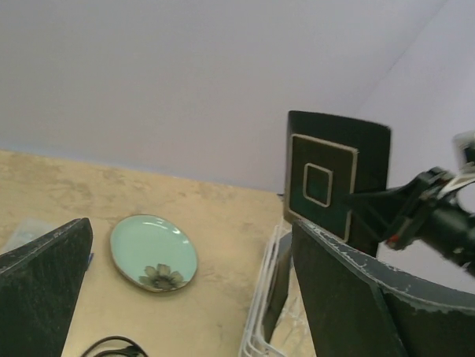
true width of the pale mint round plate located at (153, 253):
19.9 centimeters
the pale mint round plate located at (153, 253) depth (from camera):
74.0 centimeters
